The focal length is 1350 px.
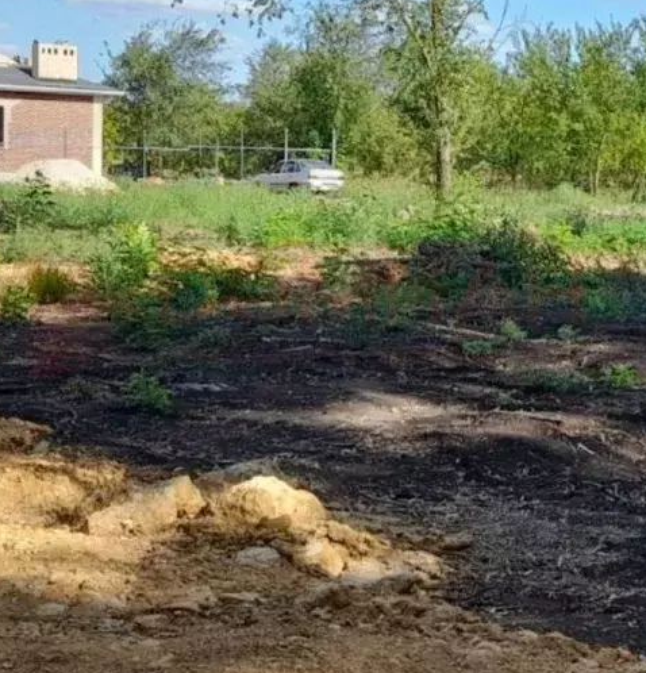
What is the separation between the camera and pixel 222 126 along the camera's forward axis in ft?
111

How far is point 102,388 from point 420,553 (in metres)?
2.80

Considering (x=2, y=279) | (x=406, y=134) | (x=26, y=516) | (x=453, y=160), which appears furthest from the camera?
(x=406, y=134)

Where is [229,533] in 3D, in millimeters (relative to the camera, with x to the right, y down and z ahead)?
(-287, 601, 4143)

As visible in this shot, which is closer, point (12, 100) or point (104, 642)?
point (104, 642)

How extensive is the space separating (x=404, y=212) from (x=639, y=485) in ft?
37.2

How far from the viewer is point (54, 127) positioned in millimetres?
29025

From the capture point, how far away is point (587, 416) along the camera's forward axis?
231 inches

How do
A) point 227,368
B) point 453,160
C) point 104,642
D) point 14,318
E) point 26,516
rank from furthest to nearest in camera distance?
point 453,160 → point 14,318 → point 227,368 → point 26,516 → point 104,642

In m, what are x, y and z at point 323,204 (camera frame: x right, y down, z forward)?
(0.01, -1.54, 15.76)

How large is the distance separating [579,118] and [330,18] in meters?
3.73

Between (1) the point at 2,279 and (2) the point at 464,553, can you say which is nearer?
(2) the point at 464,553

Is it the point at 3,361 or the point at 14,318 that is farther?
the point at 14,318

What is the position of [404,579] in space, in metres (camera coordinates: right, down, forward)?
(0.22, 0.67, 3.75)

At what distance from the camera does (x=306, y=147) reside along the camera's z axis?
32233 mm

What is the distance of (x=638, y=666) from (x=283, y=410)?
3.20 meters

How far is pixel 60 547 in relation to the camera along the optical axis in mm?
3888

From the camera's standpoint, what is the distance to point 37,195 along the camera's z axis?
14.1m

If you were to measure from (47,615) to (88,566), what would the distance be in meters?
0.45

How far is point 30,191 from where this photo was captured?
47.0ft

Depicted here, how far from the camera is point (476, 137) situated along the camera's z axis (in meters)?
18.0

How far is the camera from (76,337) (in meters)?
8.25

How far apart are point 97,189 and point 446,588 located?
17.4 m
